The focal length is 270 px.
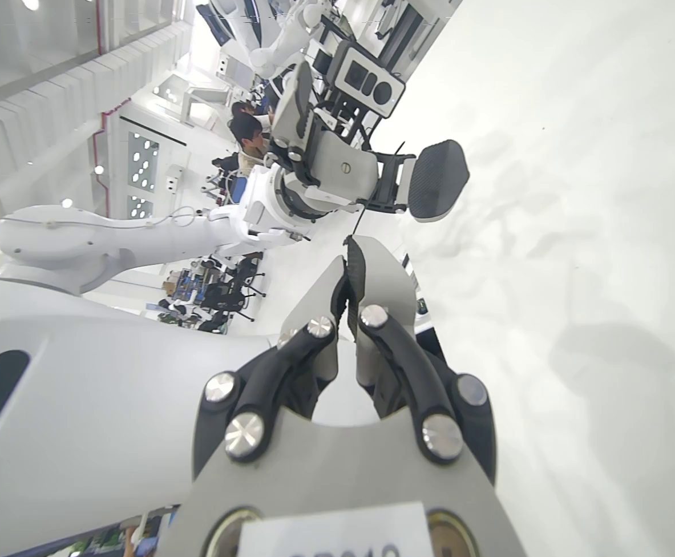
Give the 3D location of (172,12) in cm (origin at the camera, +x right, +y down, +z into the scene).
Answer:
(-289.5, -470.5, 431.0)

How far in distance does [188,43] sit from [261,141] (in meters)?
5.112

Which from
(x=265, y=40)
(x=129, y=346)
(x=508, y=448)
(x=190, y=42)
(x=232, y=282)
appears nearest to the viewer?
(x=508, y=448)

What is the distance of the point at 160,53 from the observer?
4348 millimetres

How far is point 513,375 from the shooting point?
0.204 metres

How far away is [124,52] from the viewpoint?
396.4cm

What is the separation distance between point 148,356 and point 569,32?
586 mm

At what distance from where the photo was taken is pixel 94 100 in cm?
386.3

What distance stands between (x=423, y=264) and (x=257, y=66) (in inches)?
50.94

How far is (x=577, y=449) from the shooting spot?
0.536ft

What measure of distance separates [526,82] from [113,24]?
20.632 ft

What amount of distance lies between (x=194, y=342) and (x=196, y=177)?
18.419 feet

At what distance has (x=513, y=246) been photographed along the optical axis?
223 mm

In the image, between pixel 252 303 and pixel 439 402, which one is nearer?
pixel 439 402

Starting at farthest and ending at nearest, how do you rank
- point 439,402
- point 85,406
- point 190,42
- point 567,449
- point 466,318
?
point 190,42 > point 85,406 > point 466,318 > point 567,449 > point 439,402

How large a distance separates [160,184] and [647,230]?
6175 millimetres

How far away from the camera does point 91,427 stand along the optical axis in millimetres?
288

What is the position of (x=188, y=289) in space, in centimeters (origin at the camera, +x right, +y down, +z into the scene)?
(-226.7, 13.2, 412.5)

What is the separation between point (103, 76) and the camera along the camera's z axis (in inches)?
148.94

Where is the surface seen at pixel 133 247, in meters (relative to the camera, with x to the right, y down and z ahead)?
(-0.344, -0.056, 0.455)

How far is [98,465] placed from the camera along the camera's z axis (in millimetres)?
284

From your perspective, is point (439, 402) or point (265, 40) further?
point (265, 40)

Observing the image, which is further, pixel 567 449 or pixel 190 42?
pixel 190 42
